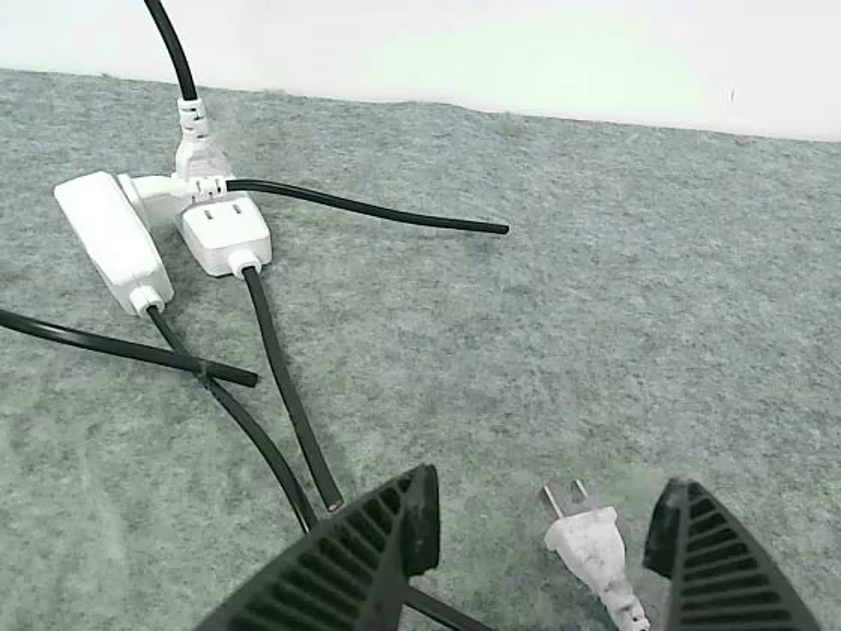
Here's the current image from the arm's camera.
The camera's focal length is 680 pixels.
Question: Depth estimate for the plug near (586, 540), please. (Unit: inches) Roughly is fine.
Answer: Roughly 8 inches from the viewpoint.

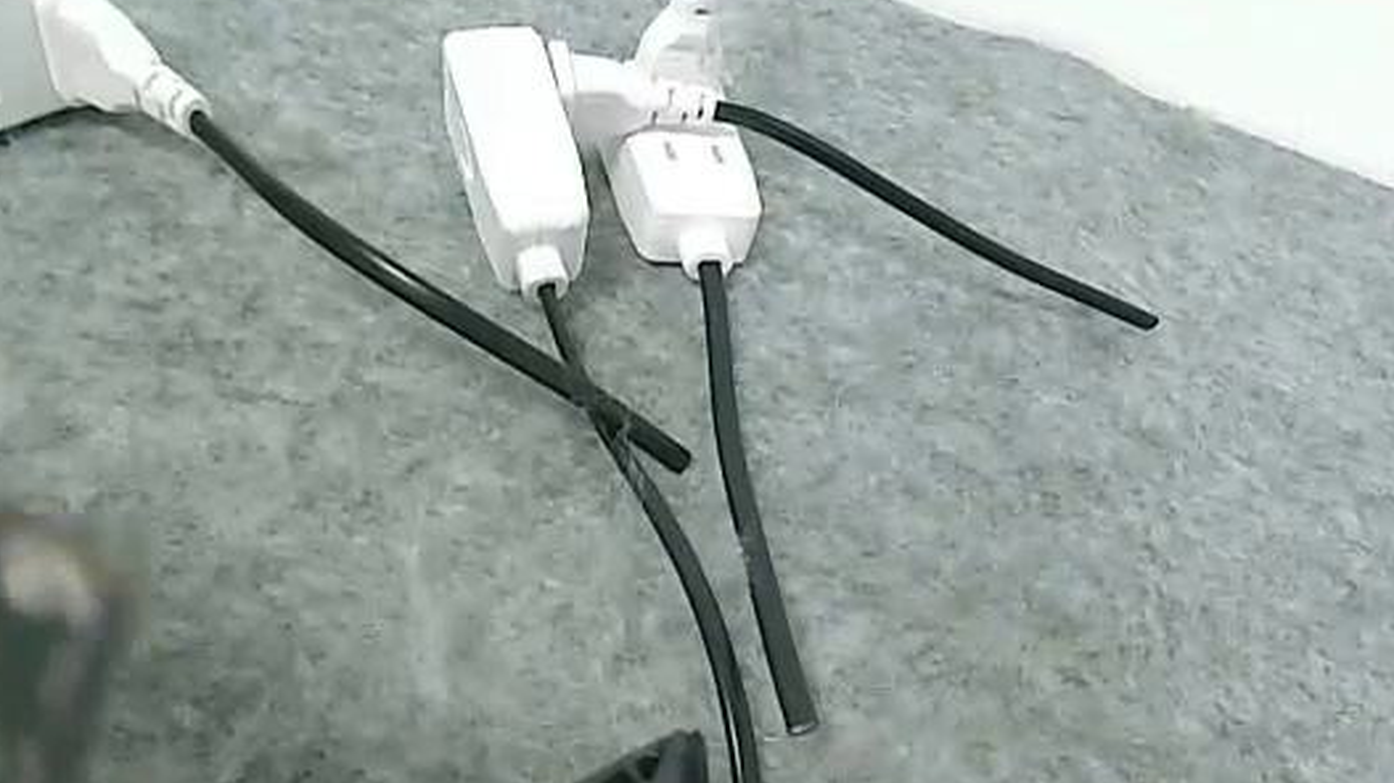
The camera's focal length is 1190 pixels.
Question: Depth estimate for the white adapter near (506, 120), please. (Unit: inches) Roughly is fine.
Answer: Roughly 9 inches from the viewpoint.

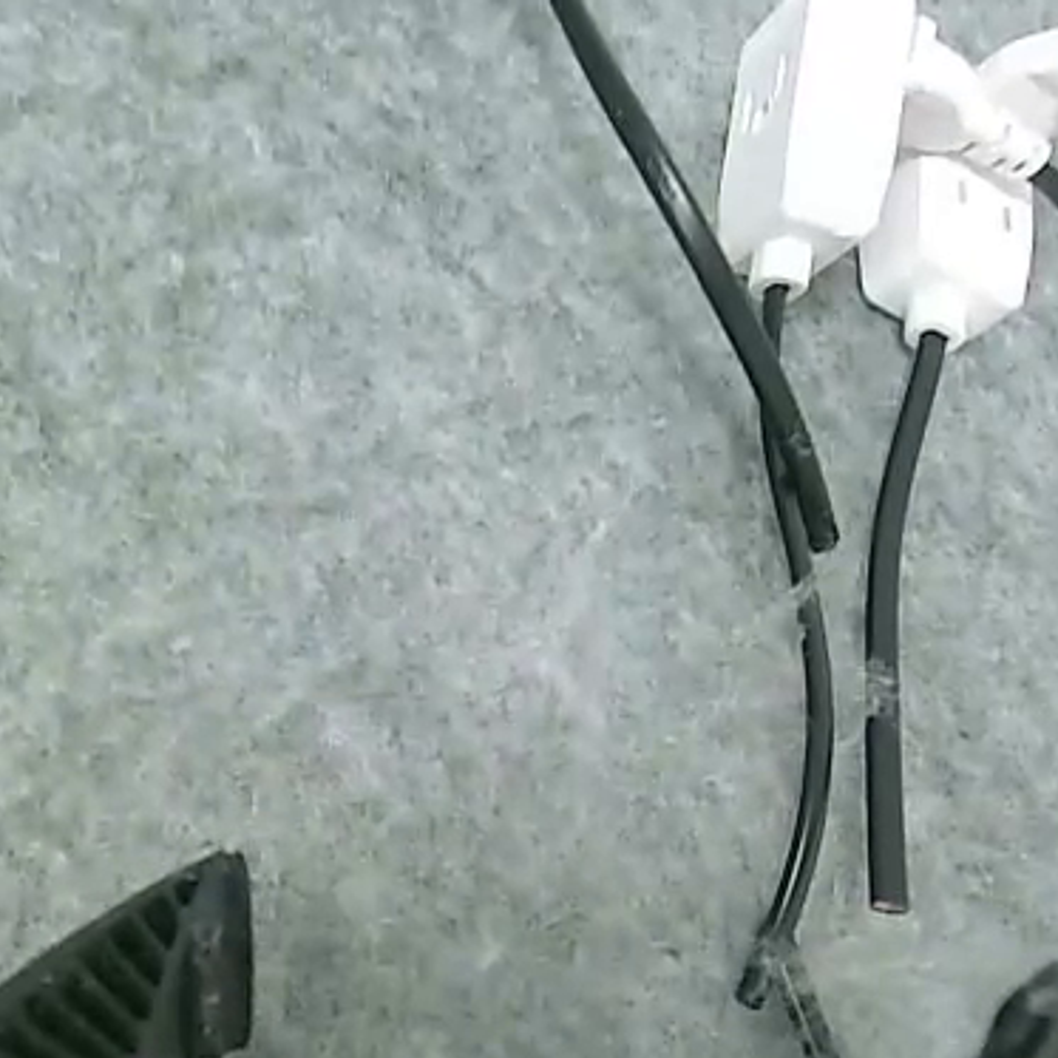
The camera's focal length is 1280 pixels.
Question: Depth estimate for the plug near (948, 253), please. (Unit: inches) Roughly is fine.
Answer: Roughly 9 inches from the viewpoint.

